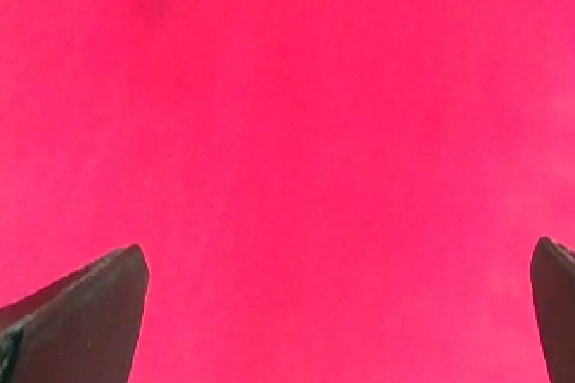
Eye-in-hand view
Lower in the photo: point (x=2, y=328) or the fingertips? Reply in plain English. Point (x=2, y=328) is lower in the photo.
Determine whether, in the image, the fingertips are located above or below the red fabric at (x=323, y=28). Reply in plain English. The fingertips appear below the red fabric at (x=323, y=28) in the image.
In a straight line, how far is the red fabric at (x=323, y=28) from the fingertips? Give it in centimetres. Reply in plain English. 11.5 centimeters in a straight line.
